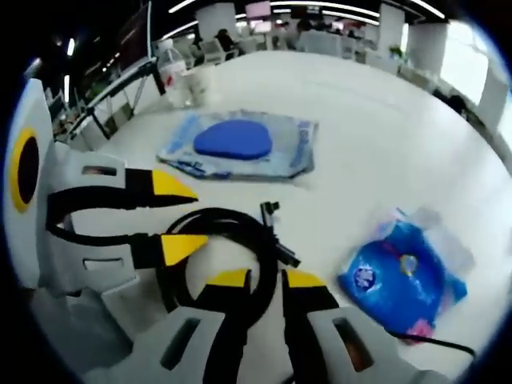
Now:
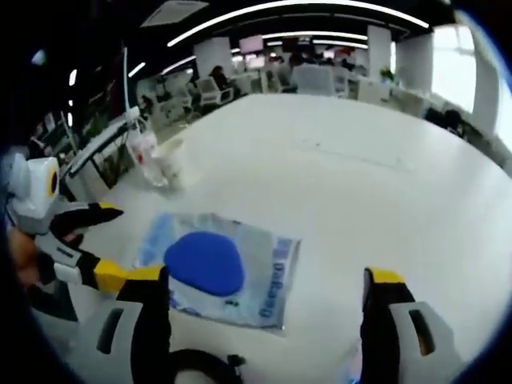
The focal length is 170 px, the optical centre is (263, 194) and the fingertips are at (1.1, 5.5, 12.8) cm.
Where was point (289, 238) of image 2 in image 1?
[308, 121]
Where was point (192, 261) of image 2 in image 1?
[223, 138]
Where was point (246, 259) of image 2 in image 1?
[274, 133]
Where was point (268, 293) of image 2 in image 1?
[296, 150]
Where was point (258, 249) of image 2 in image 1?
[283, 126]
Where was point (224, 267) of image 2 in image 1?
[254, 138]
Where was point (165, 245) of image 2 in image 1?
[193, 134]
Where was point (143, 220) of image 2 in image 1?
[169, 126]
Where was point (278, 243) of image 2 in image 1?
[300, 123]
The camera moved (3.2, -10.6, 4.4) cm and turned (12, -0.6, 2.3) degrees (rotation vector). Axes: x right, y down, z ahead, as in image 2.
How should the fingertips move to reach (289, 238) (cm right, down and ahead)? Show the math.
Same point in image 1: (308, 121)
Lens distortion: too large to triangulate
Depth by eye ≈ 18.3 cm
Right of the camera ≈ 2.8 cm
Down from the camera ≈ 4.9 cm
From the fingertips = (right, down, depth) − fingertips = (2.8, 4.9, 18.3) − (1.1, 5.5, 12.8) = (1.7, -0.6, 5.5) cm
Between the fingers? no
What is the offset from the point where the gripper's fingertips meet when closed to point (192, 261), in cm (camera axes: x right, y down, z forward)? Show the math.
Same point in image 1: (223, 138)
Lens distortion: too large to triangulate
Depth by eye ≈ 17.9 cm
Right of the camera ≈ -8.5 cm
Down from the camera ≈ 7.9 cm
From the fingertips = (right, down, depth) − fingertips = (-8.5, 7.9, 17.9) − (1.1, 5.5, 12.8) = (-9.6, 2.4, 5.1) cm
Between the fingers? no
